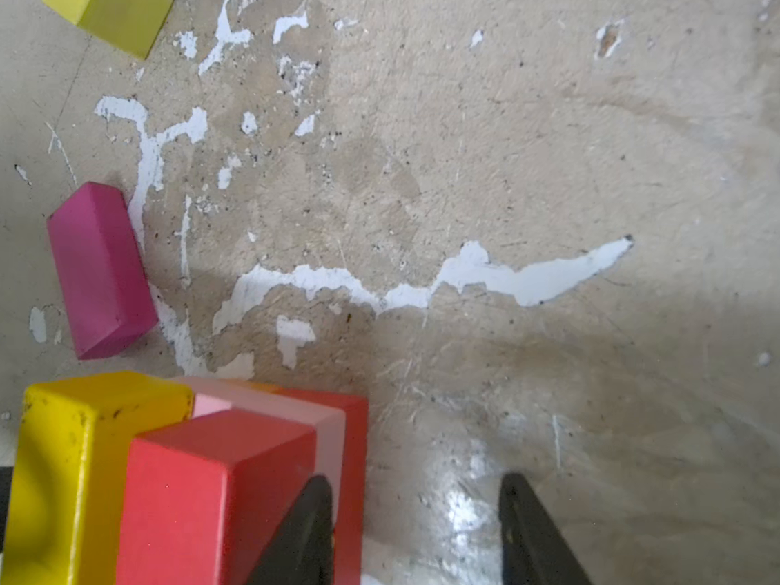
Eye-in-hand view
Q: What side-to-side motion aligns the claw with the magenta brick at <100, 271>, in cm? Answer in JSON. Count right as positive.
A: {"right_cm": -11.7}
